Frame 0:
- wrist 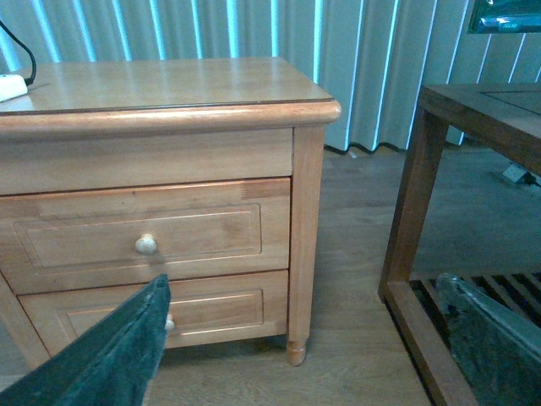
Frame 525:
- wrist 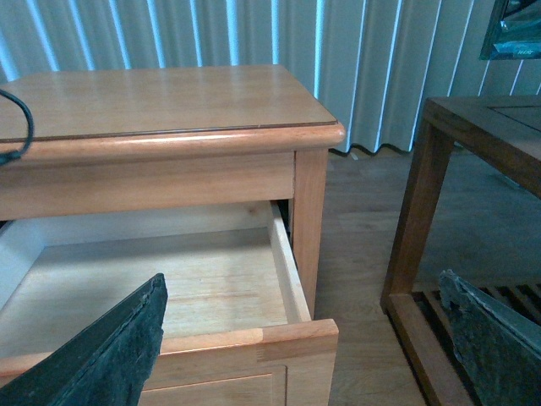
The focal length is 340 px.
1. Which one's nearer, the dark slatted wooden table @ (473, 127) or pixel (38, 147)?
pixel (38, 147)
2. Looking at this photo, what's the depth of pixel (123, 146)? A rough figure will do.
33 cm
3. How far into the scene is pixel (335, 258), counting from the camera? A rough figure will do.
95 cm
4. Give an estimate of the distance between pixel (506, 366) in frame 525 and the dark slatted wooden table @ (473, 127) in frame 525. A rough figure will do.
44 cm
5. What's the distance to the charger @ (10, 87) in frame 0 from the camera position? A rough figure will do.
38 cm
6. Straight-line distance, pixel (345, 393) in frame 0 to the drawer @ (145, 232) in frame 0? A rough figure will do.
45 cm
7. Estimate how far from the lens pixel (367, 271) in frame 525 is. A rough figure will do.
90 cm
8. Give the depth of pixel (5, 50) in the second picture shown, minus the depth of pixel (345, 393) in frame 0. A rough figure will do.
53 cm
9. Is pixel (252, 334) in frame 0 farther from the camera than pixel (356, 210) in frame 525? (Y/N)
N
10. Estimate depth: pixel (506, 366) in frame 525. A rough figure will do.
7 cm
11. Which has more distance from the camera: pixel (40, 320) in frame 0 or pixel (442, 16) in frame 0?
pixel (442, 16) in frame 0
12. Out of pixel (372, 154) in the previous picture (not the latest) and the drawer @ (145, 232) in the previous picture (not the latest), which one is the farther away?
pixel (372, 154) in the previous picture (not the latest)
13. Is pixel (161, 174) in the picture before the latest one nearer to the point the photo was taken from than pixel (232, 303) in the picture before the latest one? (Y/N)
Y
